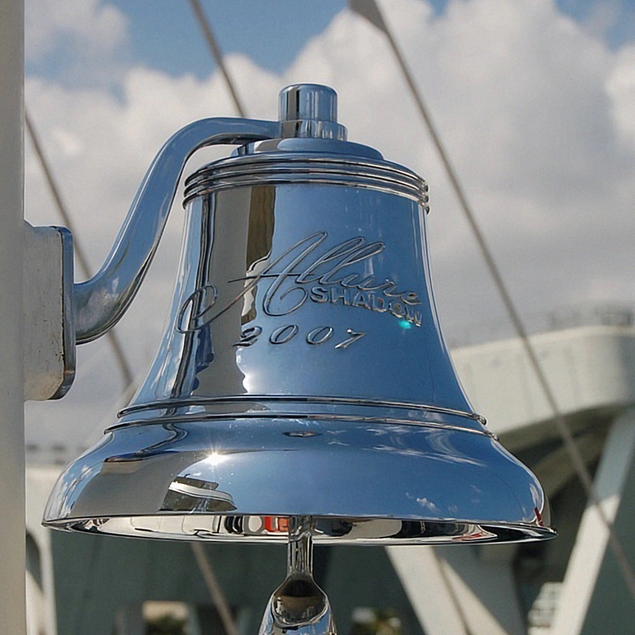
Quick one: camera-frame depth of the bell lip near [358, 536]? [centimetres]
111.0
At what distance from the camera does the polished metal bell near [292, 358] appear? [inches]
37.7
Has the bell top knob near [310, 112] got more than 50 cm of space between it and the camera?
yes
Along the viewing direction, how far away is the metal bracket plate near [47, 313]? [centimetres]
92.7
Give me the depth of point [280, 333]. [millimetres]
968
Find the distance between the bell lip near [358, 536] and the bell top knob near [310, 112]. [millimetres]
251
